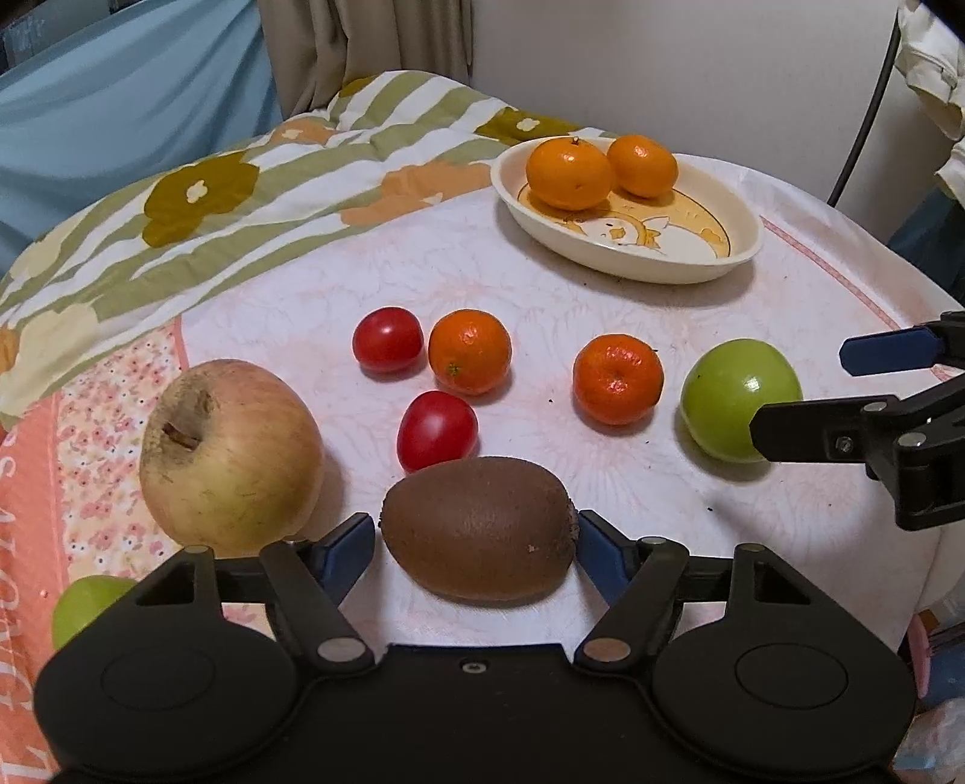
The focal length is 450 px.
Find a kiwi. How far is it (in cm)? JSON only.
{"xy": [477, 529], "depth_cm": 13.2}
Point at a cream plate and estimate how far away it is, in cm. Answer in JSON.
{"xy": [692, 235], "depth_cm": 28.3}
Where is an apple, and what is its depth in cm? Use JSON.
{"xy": [739, 377], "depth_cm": 15.5}
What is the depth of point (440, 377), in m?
0.191
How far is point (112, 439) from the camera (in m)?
0.190
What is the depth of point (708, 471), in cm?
18.0
